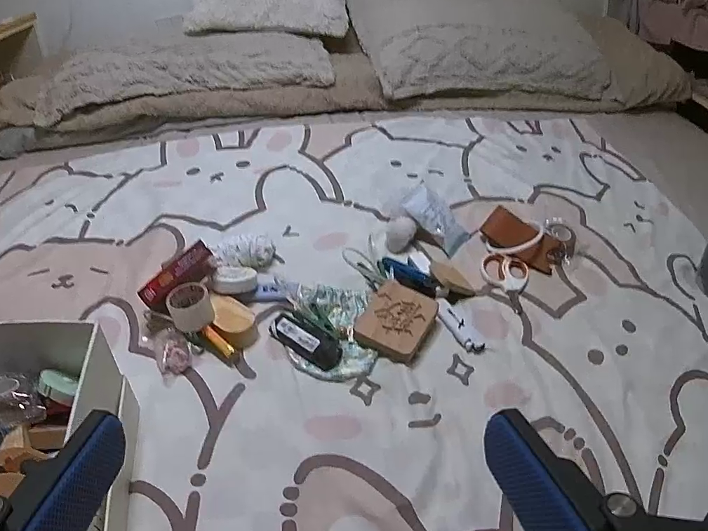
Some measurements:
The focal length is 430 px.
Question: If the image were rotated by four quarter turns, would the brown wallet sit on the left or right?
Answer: Right.

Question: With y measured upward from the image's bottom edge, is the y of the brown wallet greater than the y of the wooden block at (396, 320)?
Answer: Yes.

